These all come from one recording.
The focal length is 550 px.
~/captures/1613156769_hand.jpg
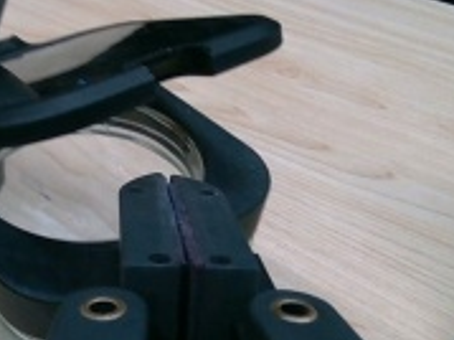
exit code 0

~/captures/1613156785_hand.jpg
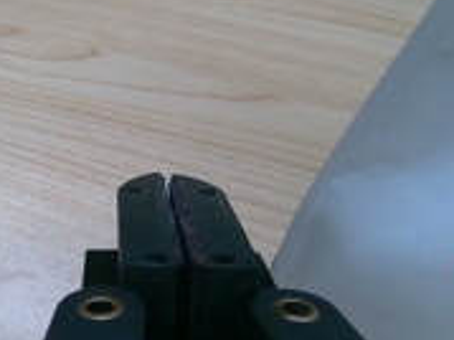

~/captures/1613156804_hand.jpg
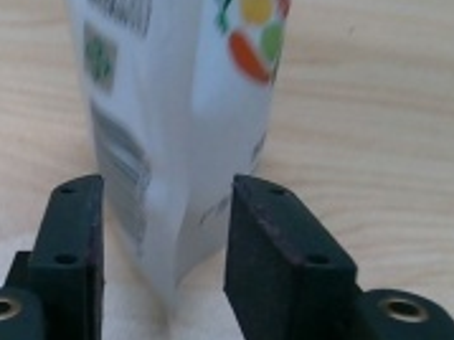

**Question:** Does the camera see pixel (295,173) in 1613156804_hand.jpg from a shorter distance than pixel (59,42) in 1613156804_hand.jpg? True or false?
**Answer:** true

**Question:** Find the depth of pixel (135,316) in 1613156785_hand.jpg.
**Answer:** 6.9 cm

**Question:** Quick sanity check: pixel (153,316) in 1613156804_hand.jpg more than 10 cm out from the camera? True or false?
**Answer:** true

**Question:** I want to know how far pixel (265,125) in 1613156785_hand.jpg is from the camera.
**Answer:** 19.1 cm

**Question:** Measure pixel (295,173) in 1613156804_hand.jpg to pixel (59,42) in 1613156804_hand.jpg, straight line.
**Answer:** 11.1 cm

